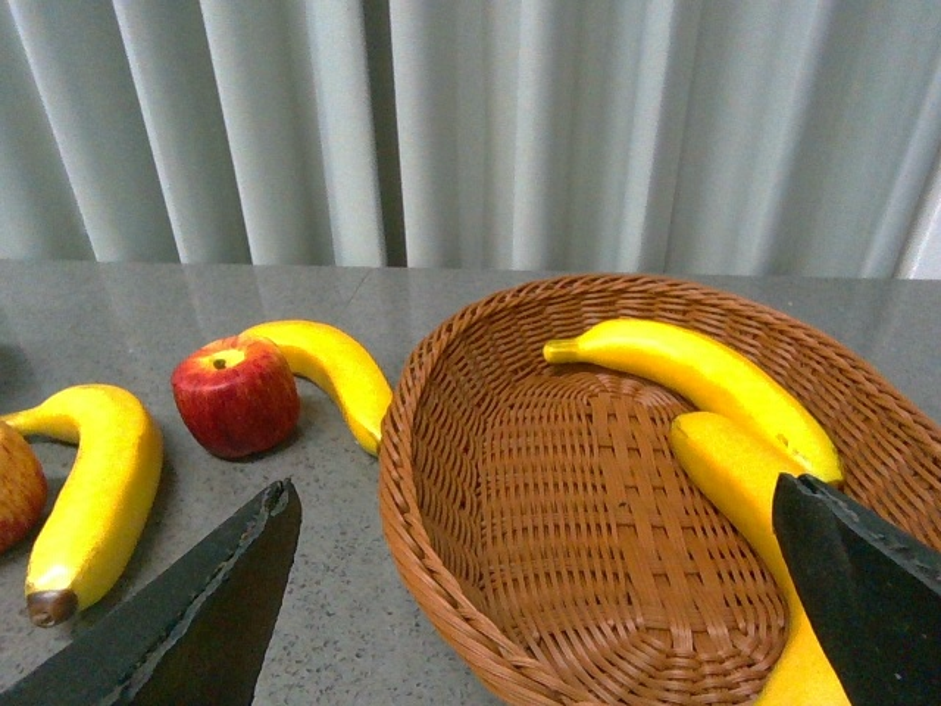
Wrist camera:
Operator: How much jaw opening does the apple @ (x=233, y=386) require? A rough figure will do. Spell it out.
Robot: six centimetres
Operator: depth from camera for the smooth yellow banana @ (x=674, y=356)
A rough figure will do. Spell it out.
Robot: thirty-seven centimetres
